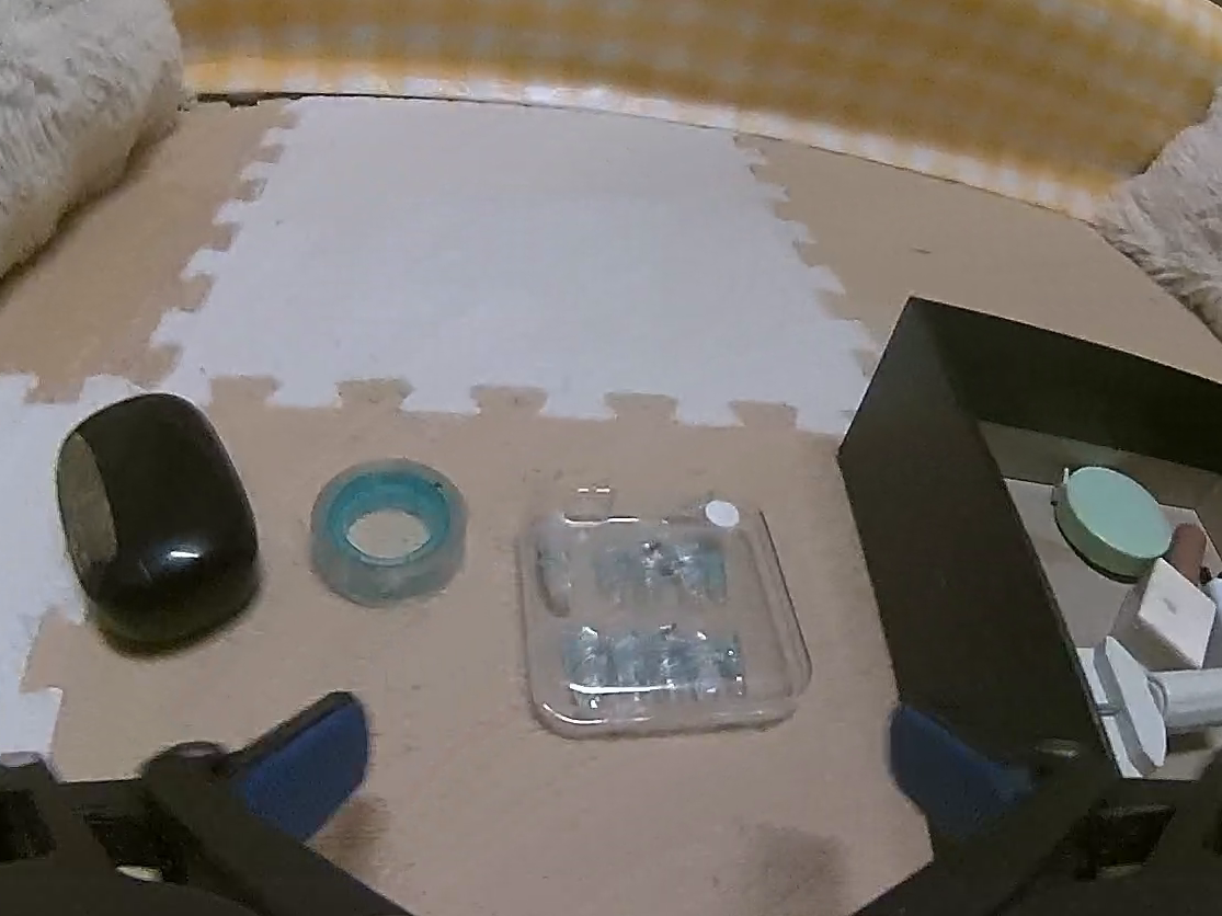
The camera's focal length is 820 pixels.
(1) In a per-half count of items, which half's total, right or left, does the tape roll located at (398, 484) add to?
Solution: Left
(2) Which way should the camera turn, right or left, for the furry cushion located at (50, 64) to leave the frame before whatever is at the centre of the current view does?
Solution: Right
